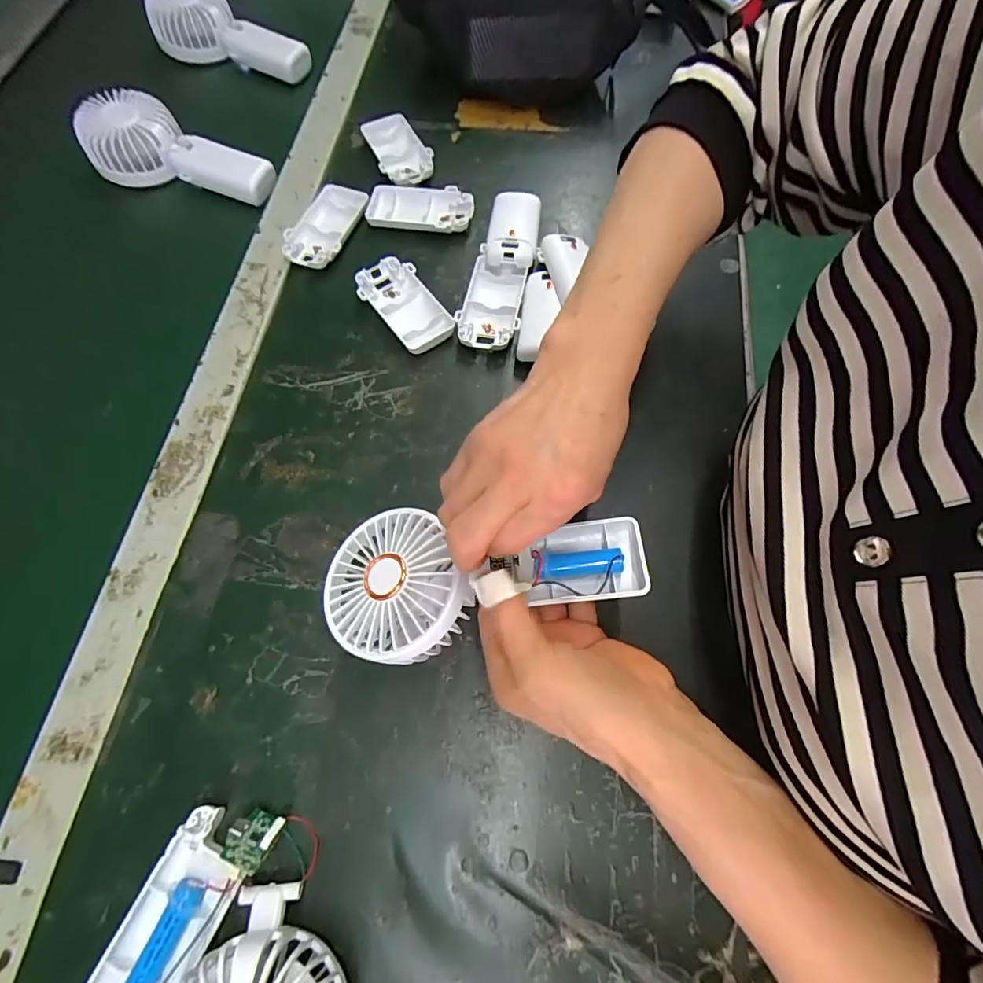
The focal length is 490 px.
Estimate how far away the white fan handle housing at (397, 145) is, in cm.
47.9
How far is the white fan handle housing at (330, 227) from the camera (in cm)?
43.7
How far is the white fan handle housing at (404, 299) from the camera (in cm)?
40.3
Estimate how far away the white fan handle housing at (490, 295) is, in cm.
40.0
